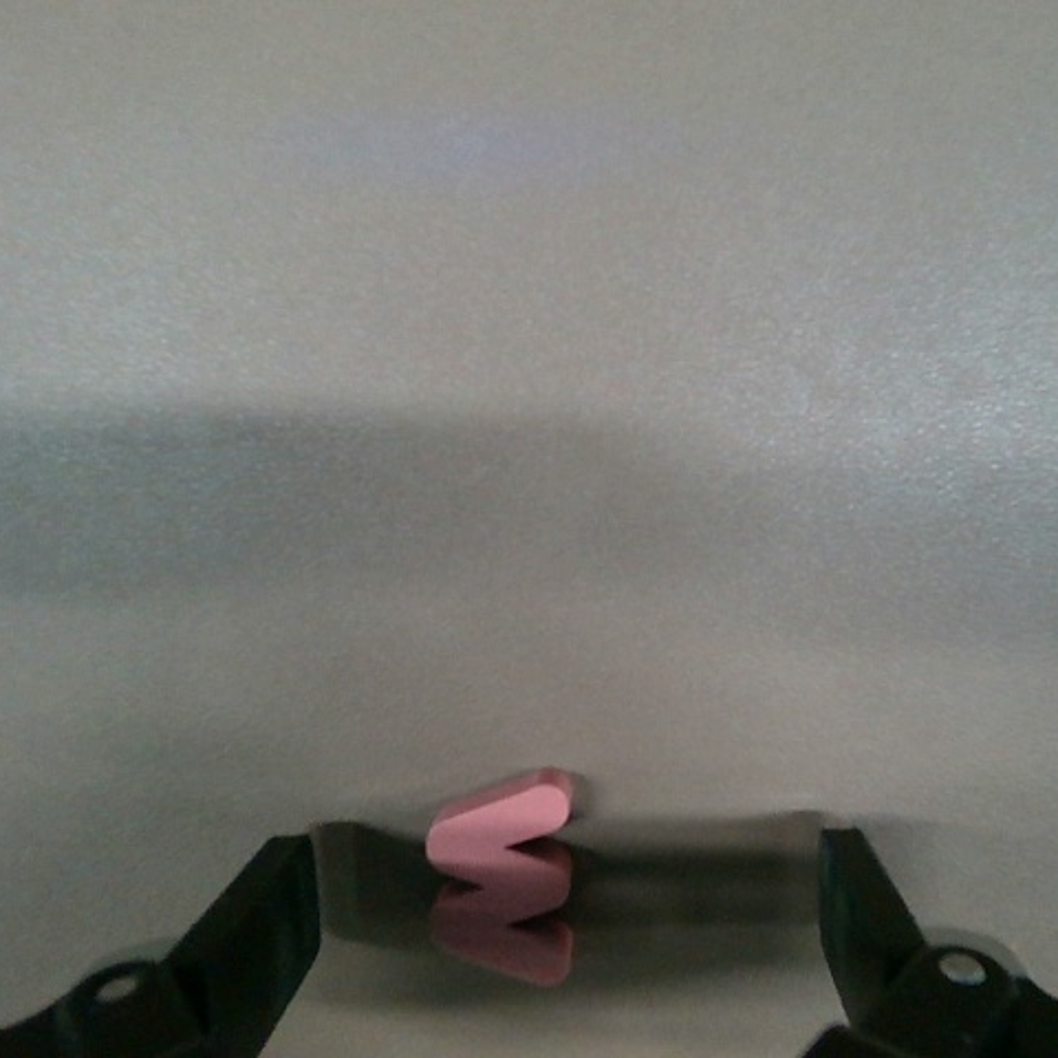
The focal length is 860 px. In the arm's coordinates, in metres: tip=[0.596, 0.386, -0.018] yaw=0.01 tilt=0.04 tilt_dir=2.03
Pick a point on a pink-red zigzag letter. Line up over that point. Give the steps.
Pink-red zigzag letter: at (501, 849)
Going straight down, the gripper lands at: (570, 843)
Error right in the picture ~ -0.011 m
Error up in the picture ~ 0.008 m
Picture right, in the arm's axes = (cos(yaw), sin(yaw)) = (cos(0.01), sin(0.01)) = (1.000, 0.010)
Picture up, in the arm's axes = (-sin(yaw), cos(yaw)) = (-0.010, 1.000)
Move = error right * picture right + error up * picture up = -0.011 * (1.000, 0.010) + 0.008 * (-0.010, 1.000) = (-0.011, 0.008) m
New position = tip + move = (0.596, 0.386) + (-0.011, 0.008) = (0.585, 0.394) m
Length of the move = sqrt((-0.011)**2 + 0.008**2) = 0.014 m
Lined up before the move (within 0.02 m)? 0.014 < 0.02, so yes
